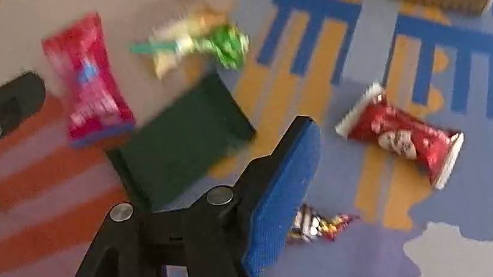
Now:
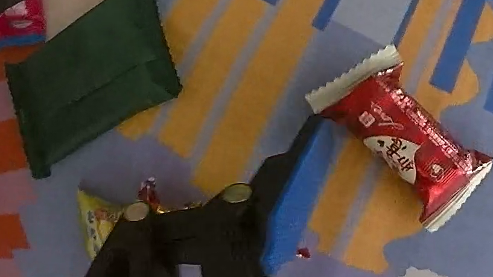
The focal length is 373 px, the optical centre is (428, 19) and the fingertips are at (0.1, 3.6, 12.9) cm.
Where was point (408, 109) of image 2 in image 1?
[398, 115]
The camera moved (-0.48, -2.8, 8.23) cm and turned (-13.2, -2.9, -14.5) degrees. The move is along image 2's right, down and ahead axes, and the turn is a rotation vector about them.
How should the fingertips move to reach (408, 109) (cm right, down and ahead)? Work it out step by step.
Match in image 1: (398, 115)
Lens distortion: small
Without the rotation = (398, 115) rotated by (13.2, 2.9, 14.5) degrees = (406, 20)
Parallax in y = 20 - 109 = -89 px
Pixels from centre = 20 - 19 = 1 px
Depth = (focal length * move down - pixels from centre * move ahead) / parallax = (373 * (-2.8) - 1 * 8.23) / (-89) = (-1044.4 - 8.23) / (-89) = -1052.63 / (-89) = 11.8 cm
Right of the camera = (x - centre x) * depth / focal length = (408 - 428) * 11.8 / 373 = -0.6 cm
Down from the camera = (y - centre y) * depth / focal length = (109 - 19) * 11.8 / 373 = 2.8 cm
Offset = (right, down, depth) - fingertips = (-0.6, 2.8, 11.8) - (0.1, 3.6, 12.9) = (-0.7, -0.8, -1.1) cm
Between the fingers? yes
